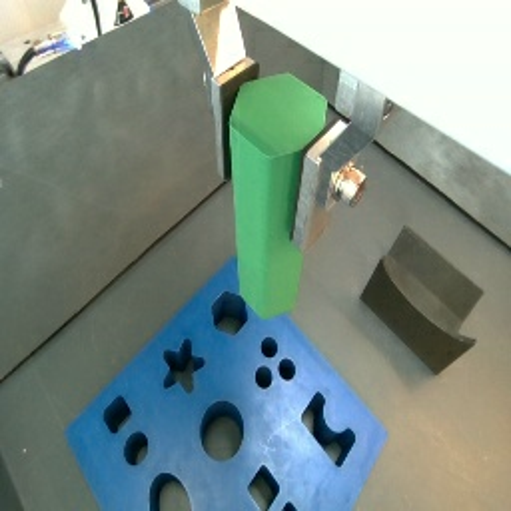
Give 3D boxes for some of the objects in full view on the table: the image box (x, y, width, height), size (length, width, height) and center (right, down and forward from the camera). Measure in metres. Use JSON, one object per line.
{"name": "dark gray curved block", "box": [361, 228, 122, 145], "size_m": [0.121, 0.111, 0.065], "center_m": [0.229, 0.036, 0.425]}

